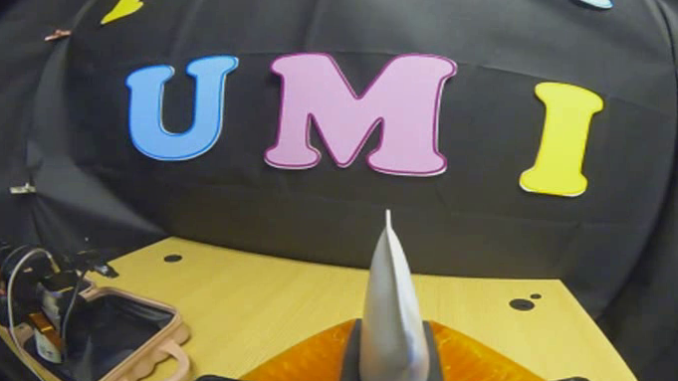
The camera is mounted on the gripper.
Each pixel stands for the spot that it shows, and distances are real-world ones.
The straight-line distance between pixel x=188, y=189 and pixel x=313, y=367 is 752 mm.
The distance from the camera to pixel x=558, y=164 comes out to 513 mm.
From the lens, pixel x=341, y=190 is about 643 mm away.
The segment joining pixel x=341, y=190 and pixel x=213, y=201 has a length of 343 mm.
